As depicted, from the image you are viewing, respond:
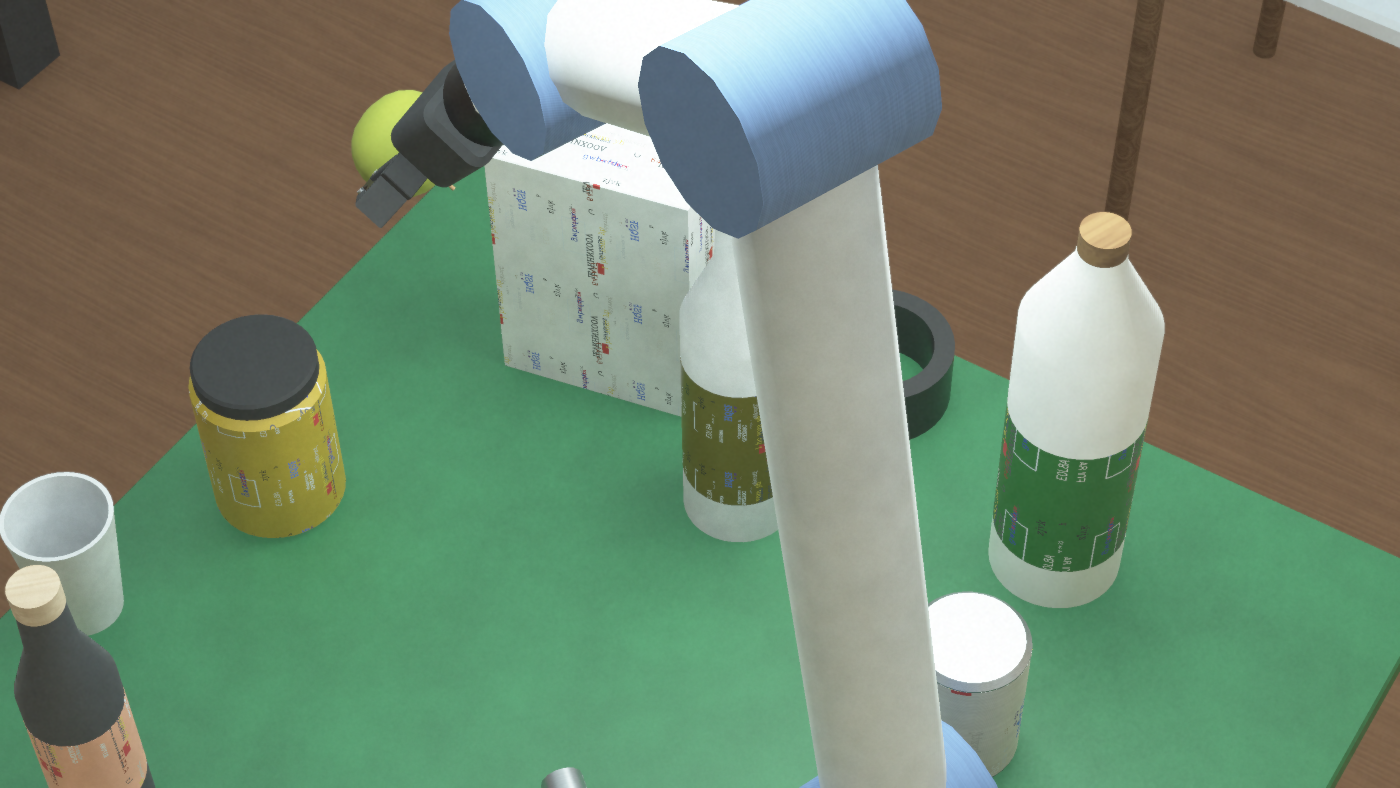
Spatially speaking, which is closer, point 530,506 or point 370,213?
point 370,213

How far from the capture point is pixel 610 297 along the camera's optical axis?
1.723 m

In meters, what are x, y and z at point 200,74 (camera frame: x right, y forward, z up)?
(-0.617, 3.143, 0.395)

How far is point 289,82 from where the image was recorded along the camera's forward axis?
313.2cm

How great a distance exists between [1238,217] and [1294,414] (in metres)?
0.302

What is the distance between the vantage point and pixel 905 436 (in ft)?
4.044

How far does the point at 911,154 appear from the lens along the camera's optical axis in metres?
3.038

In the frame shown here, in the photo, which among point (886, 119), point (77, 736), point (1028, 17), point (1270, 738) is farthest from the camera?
point (1028, 17)

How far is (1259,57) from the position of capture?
3144mm

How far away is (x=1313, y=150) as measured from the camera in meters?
3.036

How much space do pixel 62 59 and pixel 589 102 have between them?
81.18 inches

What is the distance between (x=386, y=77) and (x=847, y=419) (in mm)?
2037

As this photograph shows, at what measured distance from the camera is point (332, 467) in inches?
67.14

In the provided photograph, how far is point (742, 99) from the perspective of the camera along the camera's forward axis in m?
1.062

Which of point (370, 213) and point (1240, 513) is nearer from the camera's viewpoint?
point (370, 213)

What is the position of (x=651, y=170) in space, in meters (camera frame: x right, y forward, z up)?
(-0.032, 1.653, 0.145)

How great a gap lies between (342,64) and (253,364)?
1566 mm
